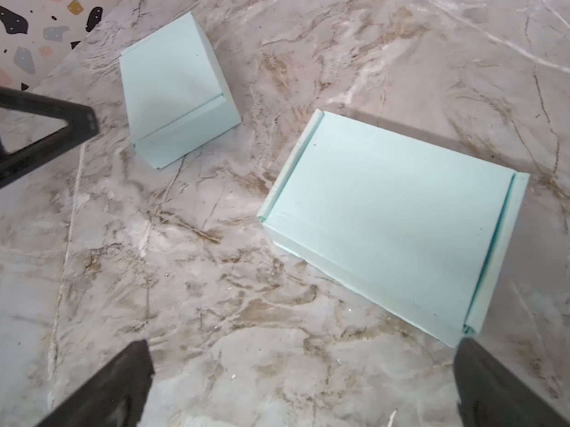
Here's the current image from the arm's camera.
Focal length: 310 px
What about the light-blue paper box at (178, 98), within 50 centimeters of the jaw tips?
yes

